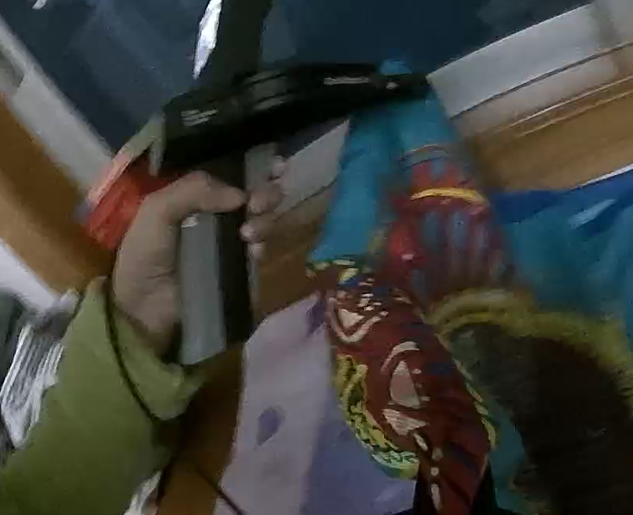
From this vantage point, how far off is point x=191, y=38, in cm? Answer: Roughly 55.6 cm from the viewpoint.
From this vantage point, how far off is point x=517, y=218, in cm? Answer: Roughly 37.6 cm from the viewpoint.
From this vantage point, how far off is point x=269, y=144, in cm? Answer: Roughly 25.7 cm from the viewpoint.
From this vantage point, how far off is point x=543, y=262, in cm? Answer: Roughly 32.2 cm from the viewpoint.
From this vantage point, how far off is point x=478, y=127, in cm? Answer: Roughly 45.4 cm from the viewpoint.
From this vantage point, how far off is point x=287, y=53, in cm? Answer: Roughly 54.6 cm from the viewpoint.
